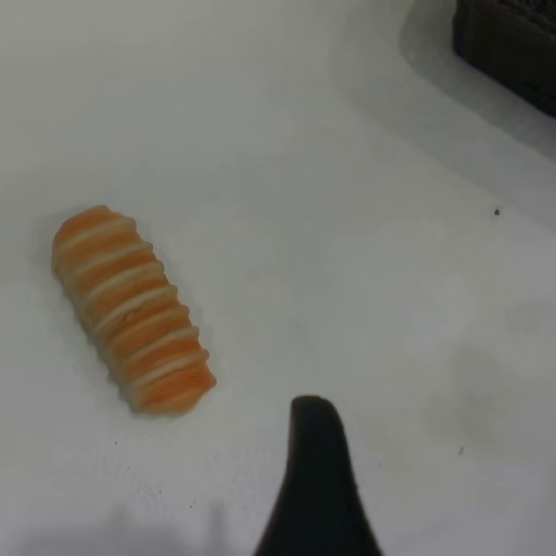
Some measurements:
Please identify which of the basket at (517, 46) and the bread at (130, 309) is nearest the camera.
That would be the bread.
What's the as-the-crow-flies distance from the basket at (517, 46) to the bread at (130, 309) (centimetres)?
Approximately 35 centimetres.
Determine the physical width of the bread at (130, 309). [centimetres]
roughly 7 centimetres
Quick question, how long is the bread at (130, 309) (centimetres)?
About 15 centimetres.
